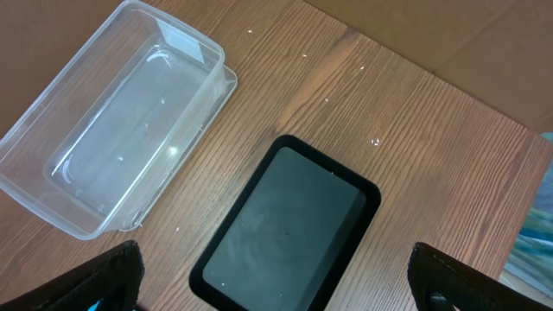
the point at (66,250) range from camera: 43.7 cm
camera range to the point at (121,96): 48.9 cm
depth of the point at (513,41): 37.6 cm
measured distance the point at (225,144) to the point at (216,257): 18.1 cm
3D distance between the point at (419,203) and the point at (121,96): 53.9 cm
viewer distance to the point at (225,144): 47.6 cm
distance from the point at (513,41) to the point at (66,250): 72.0 cm
